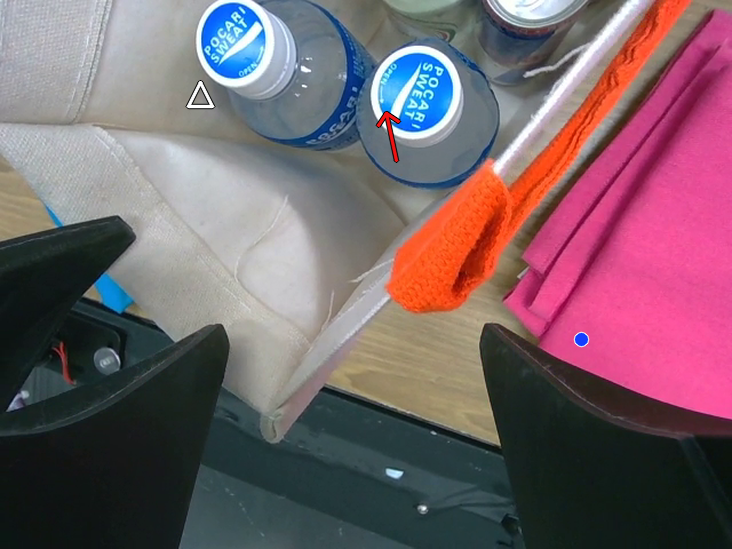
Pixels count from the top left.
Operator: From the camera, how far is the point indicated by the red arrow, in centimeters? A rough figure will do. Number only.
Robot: 15
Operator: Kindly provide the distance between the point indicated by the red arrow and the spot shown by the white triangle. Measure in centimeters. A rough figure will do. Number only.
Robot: 10
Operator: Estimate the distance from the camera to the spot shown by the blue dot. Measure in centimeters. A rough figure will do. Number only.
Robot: 32
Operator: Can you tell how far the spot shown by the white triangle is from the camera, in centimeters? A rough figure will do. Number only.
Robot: 20
